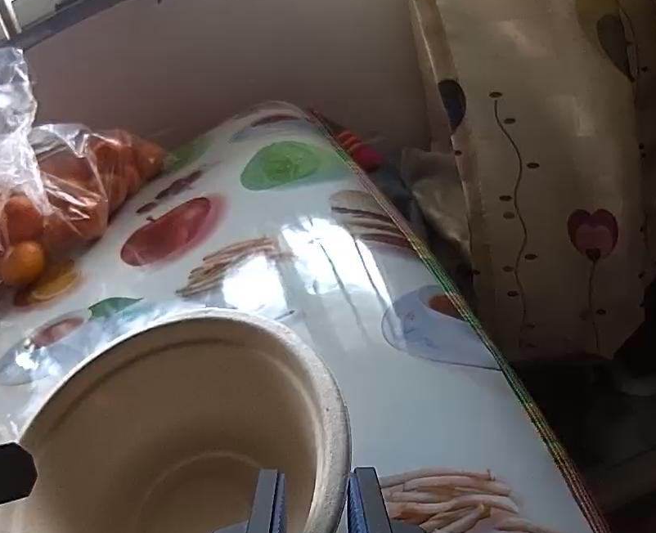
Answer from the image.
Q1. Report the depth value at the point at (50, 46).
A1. 20.3 inches.

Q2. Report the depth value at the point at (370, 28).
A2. 22.9 inches.

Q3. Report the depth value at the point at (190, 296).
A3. 11.6 inches.

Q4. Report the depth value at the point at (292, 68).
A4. 23.3 inches.

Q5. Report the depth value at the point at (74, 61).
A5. 21.0 inches.

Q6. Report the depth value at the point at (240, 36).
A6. 22.1 inches.

